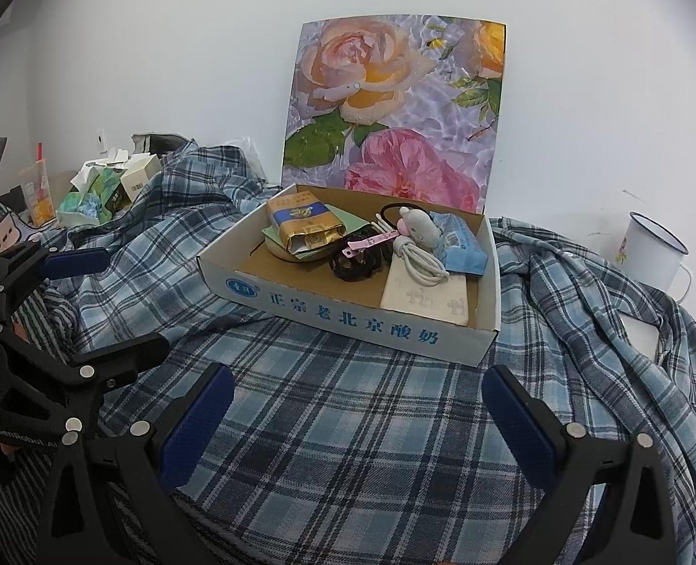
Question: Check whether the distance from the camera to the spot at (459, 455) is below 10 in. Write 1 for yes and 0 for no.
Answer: 1

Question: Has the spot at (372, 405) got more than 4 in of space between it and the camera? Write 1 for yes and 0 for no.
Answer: 1

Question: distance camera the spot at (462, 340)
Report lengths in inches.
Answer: 7.1 in

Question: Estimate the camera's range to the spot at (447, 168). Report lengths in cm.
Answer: 32.9 cm

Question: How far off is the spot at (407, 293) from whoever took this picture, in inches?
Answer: 9.5 in

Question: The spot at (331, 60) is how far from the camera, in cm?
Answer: 33.3 cm

